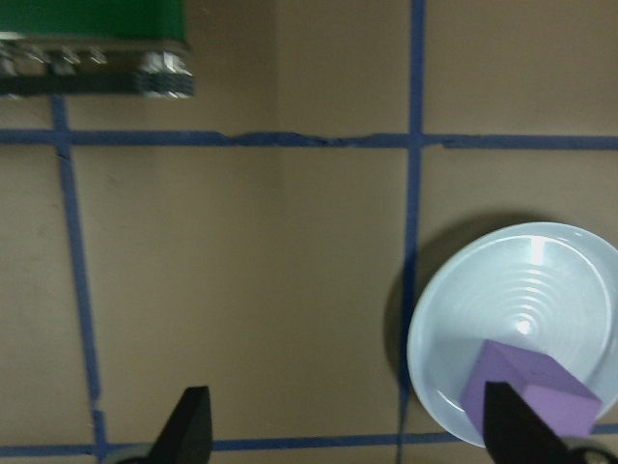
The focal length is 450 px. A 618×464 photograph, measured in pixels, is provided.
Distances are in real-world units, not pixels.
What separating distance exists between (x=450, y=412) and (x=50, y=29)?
36.9 cm

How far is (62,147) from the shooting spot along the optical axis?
0.301m

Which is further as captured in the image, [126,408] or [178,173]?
[126,408]

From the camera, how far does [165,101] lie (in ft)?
0.982

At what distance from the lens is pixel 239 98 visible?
0.303 metres

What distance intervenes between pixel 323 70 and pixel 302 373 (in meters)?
0.227

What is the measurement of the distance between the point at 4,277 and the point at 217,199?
0.164 m

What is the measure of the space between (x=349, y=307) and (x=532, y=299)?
0.470 ft

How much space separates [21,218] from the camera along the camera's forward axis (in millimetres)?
310

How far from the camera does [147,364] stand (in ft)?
1.121

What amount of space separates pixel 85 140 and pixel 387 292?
0.788ft

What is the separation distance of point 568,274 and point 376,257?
0.151 meters

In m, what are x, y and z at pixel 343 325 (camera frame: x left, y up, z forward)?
(-0.023, -0.073, 0.345)

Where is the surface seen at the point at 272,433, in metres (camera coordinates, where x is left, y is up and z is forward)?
(0.033, -0.164, 0.362)

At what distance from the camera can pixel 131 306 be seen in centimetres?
33.0

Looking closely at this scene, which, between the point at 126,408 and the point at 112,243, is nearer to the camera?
the point at 112,243

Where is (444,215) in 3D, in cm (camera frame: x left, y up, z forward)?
(-9.8, 1.2, 33.1)

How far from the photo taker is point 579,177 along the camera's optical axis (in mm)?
332

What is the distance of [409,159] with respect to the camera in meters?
0.320

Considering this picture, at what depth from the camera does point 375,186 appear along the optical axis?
322mm
